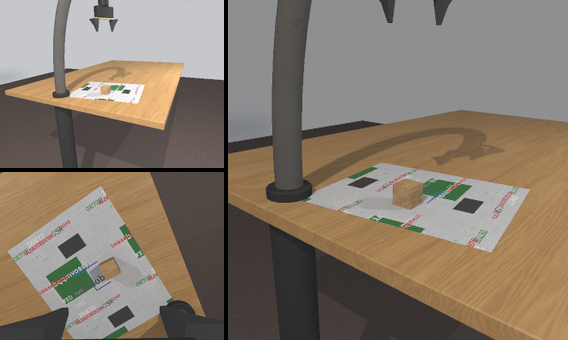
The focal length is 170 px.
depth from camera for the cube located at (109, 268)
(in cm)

44.4 cm.

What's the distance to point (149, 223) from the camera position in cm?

46.4 cm.

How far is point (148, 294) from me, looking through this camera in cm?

49.7 cm.

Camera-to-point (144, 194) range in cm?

45.2 cm.

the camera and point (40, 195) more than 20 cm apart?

Yes.

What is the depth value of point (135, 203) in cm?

45.6 cm.

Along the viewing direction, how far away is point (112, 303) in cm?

50.4 cm.

